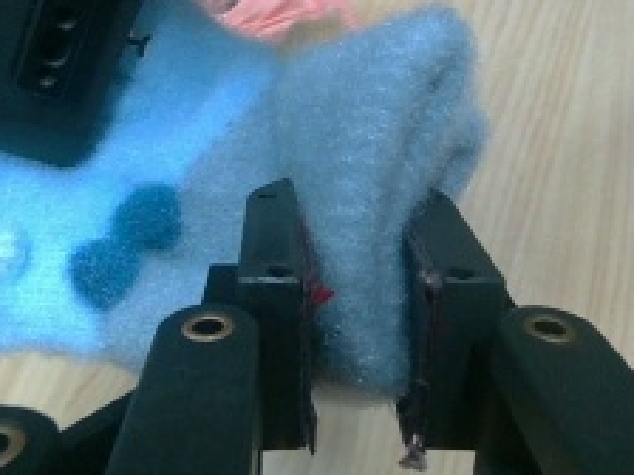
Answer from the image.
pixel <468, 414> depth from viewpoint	3 inches
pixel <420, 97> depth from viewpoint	3 inches
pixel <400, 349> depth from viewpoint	3 inches
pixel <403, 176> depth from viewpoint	3 inches
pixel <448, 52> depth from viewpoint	3 inches
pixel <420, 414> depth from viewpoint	3 inches
